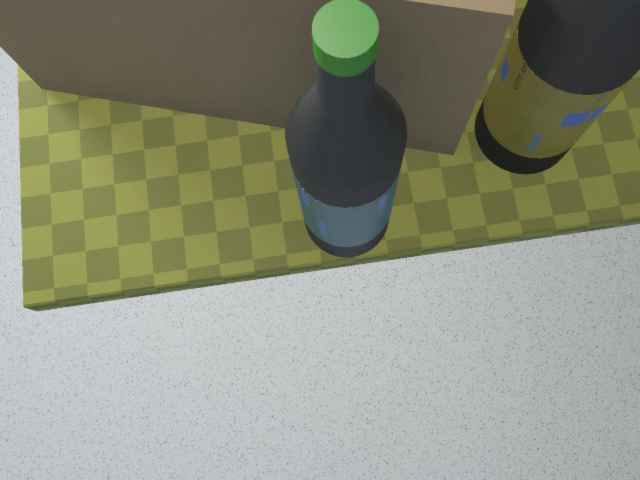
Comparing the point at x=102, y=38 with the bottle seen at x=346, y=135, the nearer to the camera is the bottle seen at x=346, y=135.
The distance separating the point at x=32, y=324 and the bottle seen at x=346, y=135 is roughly 138.0 cm.
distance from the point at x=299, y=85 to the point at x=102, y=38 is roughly 15.7 cm
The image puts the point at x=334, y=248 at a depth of 54.3 cm.
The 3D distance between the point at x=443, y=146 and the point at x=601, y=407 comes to 108.7 cm.
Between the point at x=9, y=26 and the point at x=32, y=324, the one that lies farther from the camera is the point at x=32, y=324.
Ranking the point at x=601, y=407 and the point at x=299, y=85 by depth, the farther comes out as the point at x=601, y=407.
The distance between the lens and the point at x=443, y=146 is 57.5 cm.
